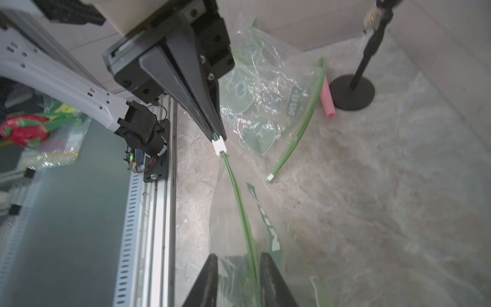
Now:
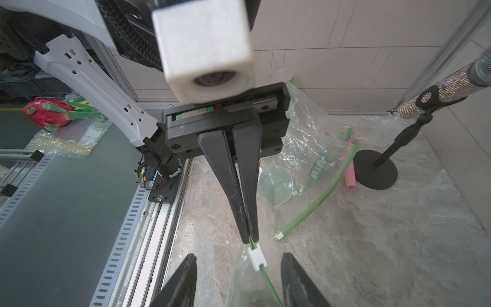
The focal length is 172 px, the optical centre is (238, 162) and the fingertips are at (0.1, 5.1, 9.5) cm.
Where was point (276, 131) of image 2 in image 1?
[218, 40]
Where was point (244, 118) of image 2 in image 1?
[172, 26]
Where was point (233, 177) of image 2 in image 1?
[181, 86]
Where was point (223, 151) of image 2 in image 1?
[165, 65]
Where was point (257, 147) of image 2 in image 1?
[195, 50]
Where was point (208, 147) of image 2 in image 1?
[150, 67]
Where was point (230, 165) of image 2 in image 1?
[175, 76]
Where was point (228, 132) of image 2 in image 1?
[164, 46]
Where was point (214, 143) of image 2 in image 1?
[154, 61]
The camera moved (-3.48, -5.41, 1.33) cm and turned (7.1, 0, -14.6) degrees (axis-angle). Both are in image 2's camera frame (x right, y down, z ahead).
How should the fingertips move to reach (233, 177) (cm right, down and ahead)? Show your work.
Same point in image 1: (181, 86)
Lens distortion: small, but non-square pixels can throw off triangulation
Estimated depth: about 13.5 cm
Right of the camera = (x - centre x) * depth / focal length = (233 - 238) * 13.5 / 172 = -0.4 cm
Down from the camera = (y - centre y) * depth / focal length = (177 - 162) * 13.5 / 172 = 1.2 cm
Offset = (right, down, depth) - fingertips = (-0.4, 1.2, 13.5) - (0.1, 5.1, 9.5) = (-0.5, -3.9, 4.0) cm
Between the fingers? no
